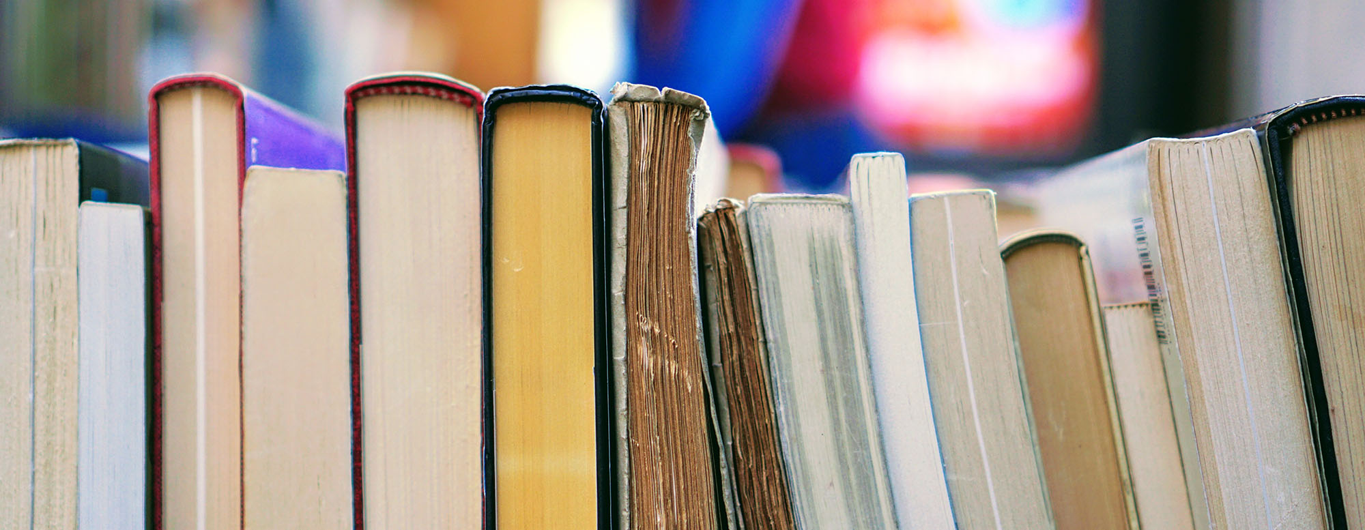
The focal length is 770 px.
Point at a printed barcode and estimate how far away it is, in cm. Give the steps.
Location: (1149, 277)
Edges: (1137, 217), (1163, 343)
Size in the image = √((1163 - 1137)² + (343 - 217)²) = 129 px
Actual size ≈ 4.0 cm
Distance from the camera = focal length · actual size / size in the image = 770 · 4.0 / 129 = 23.9 cm
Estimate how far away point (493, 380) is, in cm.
21.9
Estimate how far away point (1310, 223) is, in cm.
22.2
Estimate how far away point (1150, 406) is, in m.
0.239
